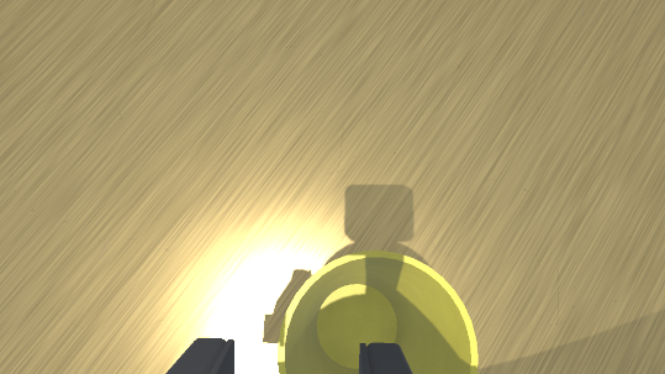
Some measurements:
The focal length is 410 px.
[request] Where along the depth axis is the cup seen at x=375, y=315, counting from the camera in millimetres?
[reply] ~287 mm
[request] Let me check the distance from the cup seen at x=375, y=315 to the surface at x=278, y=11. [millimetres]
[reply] ~252 mm
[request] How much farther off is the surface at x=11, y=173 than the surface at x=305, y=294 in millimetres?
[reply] ~117 mm
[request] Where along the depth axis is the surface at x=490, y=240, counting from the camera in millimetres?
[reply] ~305 mm
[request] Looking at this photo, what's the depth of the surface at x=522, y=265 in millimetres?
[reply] ~301 mm
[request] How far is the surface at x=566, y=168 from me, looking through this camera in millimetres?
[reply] ~319 mm
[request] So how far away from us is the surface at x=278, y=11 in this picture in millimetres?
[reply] ~341 mm
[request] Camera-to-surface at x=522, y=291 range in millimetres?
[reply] ~297 mm
